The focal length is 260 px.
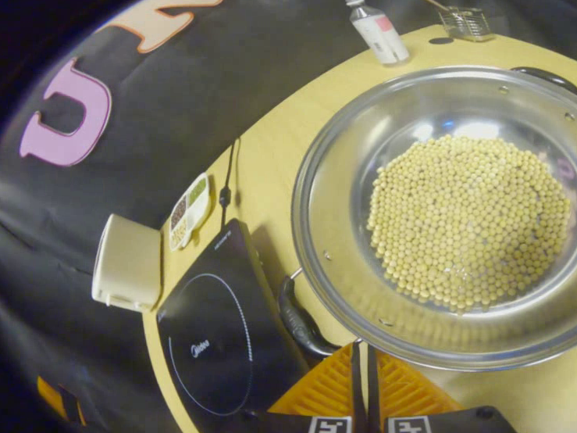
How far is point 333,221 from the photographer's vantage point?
0.227 m

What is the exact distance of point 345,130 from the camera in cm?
23.3

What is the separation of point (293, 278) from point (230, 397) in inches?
6.87

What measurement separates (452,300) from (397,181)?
0.140m

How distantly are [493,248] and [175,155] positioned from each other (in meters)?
0.604

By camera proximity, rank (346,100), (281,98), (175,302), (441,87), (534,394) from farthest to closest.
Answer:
(281,98), (346,100), (175,302), (441,87), (534,394)

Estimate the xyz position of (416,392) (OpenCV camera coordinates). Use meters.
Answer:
(0.048, 0.084, 0.069)

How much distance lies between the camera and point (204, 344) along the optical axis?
0.258 meters

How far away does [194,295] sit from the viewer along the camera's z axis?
30.7 centimetres

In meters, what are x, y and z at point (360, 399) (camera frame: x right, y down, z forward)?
(0.023, 0.084, 0.074)

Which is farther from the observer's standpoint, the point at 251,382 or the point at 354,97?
the point at 354,97

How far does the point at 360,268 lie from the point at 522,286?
142 mm

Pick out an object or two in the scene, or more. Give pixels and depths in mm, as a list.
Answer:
- pot (475, 216): 172 mm

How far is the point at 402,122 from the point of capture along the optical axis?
0.225m

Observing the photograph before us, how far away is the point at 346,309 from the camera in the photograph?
15.5cm

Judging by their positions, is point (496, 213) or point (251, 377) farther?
point (251, 377)

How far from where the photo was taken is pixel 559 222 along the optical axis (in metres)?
0.114

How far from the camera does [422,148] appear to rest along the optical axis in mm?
223
